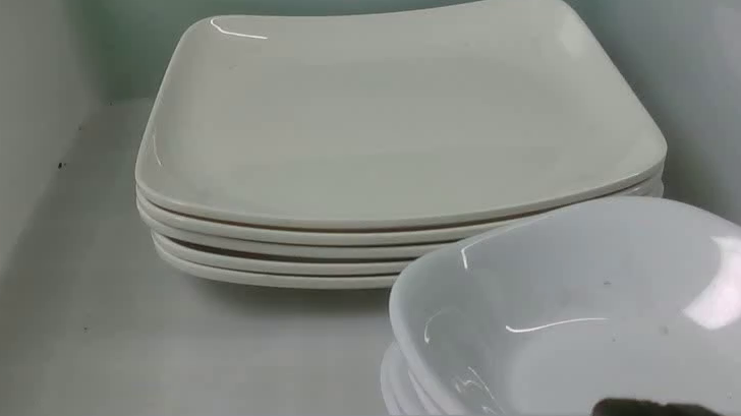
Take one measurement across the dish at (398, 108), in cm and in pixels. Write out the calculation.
Real size ≈ 22.9 cm
Opposite edges: (144, 134), (637, 99)
Apparent size = √((637 − 144)² + (134 − 99)²) = 494 px
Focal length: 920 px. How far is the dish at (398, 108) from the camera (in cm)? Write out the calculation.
Distance from the camera = focal length × real size / apparent size = 920 × 22.9 / 494 = 42.6 cm
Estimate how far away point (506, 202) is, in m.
0.357
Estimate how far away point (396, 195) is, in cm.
38.7
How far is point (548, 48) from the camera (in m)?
0.507
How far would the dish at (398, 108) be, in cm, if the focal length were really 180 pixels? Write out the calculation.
Distance from the camera = focal length × real size / apparent size = 180 × 22.9 / 494 = 8.3 cm
